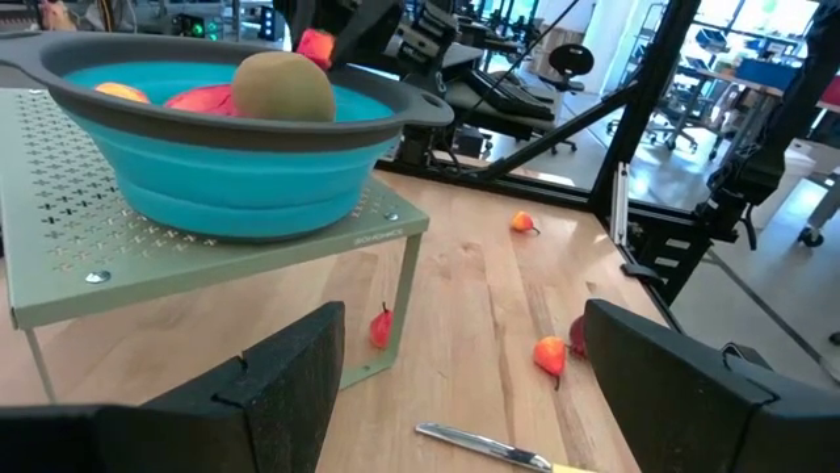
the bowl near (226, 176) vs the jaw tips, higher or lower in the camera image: higher
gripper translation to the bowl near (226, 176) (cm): 9.9 to the left, 1.7 up, 9.2 forward
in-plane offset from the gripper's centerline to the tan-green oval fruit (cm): 8.3 to the left, 5.6 up
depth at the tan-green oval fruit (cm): 21.6
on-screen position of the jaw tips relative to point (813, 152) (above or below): below
